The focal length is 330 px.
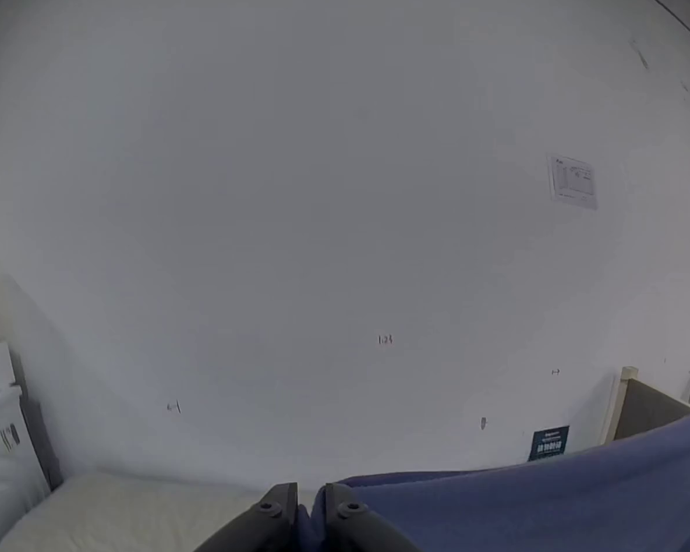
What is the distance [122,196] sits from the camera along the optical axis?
82.3 cm

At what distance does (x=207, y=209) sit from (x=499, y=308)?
0.881 m

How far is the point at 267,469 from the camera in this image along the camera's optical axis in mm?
872

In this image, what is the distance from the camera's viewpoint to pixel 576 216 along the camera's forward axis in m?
0.944

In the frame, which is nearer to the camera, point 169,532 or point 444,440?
point 169,532

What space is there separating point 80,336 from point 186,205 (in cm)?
55.6

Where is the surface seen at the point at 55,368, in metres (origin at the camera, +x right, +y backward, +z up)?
(-1.007, -0.814, -0.271)

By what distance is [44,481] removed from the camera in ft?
2.219

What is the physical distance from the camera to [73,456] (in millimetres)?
816

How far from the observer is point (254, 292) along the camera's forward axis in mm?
865

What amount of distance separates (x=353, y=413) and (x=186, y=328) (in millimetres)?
544

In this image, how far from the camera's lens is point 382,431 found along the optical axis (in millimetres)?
901

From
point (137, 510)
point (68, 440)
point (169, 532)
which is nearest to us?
point (169, 532)

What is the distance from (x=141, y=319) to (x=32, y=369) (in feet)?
1.881

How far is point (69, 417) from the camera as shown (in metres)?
0.818

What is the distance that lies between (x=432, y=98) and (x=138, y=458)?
1.480 metres

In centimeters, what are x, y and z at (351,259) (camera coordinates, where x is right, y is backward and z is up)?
(1.7, -88.4, 4.3)

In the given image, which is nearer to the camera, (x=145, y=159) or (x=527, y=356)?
(x=145, y=159)

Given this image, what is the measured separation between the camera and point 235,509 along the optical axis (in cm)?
72.8

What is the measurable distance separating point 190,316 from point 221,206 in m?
0.319

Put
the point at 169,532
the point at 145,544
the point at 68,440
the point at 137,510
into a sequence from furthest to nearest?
1. the point at 68,440
2. the point at 137,510
3. the point at 169,532
4. the point at 145,544

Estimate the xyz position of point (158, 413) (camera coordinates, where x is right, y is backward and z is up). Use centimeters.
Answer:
(-58.1, -84.6, -40.9)
